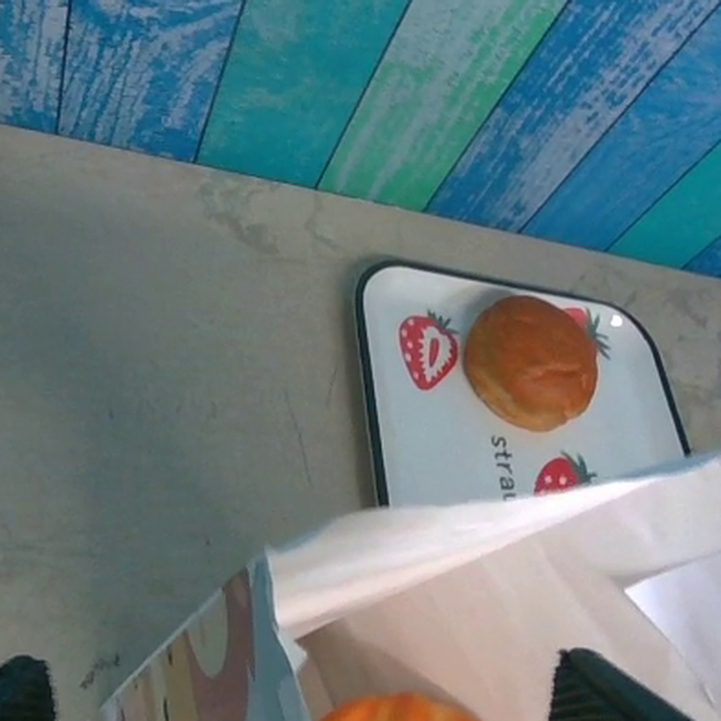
Q: If the gripper closed right now aiming at the round bun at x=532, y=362, on which side of the gripper, from the camera's view, would the round bun be left behind, left or right?
A: Right.
Q: On which side should I place a label so it stays clear of the round bun, right or left?
A: Left.
